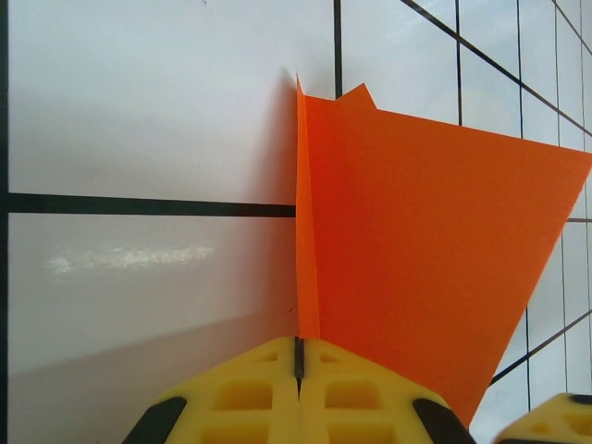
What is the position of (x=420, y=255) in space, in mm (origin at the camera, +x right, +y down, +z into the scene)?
(40, 10, 116)

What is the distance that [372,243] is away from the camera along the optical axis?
119 mm

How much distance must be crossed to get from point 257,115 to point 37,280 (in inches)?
2.82

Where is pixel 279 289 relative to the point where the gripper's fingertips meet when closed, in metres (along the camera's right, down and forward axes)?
(-0.006, -0.014, 0.022)

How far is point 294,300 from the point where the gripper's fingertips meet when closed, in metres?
0.028

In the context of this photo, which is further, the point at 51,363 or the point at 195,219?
the point at 195,219

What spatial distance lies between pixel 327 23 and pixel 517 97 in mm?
200

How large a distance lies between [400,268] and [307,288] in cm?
3.1

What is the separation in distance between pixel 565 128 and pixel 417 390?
1.282 feet

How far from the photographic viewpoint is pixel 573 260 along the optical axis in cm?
35.7

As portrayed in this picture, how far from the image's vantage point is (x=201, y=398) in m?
0.064

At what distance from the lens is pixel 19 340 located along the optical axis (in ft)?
0.237

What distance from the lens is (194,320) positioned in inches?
3.81

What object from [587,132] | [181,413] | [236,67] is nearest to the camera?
[181,413]

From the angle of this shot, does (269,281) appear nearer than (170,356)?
No

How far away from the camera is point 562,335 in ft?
1.065

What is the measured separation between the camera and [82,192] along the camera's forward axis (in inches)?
3.16

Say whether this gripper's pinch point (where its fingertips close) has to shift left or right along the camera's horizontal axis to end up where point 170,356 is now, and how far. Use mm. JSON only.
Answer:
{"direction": "left", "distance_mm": 33}

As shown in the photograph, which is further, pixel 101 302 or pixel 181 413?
pixel 101 302

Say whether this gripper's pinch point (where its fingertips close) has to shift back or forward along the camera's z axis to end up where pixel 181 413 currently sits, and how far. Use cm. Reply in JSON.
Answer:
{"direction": "back", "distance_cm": 3.3}

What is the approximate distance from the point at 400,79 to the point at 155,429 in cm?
16.0

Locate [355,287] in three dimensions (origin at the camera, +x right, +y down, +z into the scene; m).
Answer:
(0.020, 0.021, 0.121)

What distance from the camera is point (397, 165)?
11.4 centimetres

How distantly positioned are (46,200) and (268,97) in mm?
68

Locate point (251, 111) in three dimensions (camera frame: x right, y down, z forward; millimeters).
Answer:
(-13, -34, 110)

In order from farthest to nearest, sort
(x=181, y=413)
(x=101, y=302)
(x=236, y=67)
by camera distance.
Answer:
(x=236, y=67), (x=101, y=302), (x=181, y=413)

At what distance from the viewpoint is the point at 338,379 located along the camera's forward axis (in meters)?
0.071
